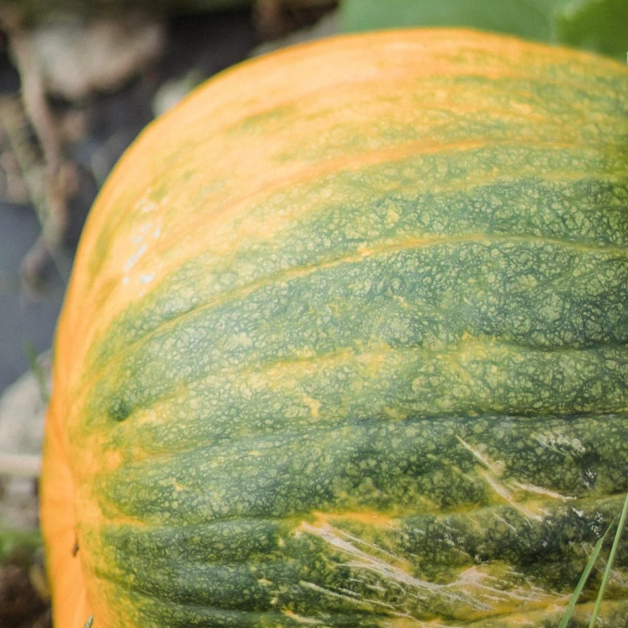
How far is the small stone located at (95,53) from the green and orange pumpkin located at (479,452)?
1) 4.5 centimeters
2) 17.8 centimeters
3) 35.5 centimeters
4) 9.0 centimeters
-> 3
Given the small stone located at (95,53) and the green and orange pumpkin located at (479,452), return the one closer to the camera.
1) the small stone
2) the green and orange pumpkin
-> 2
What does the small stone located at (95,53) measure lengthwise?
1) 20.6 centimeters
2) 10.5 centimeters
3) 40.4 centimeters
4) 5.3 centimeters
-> 4
